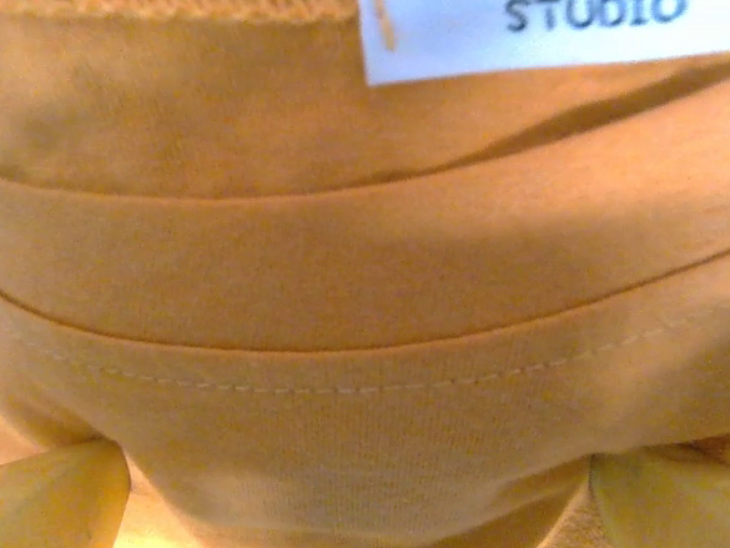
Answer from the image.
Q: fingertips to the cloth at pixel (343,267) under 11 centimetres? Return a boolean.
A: True
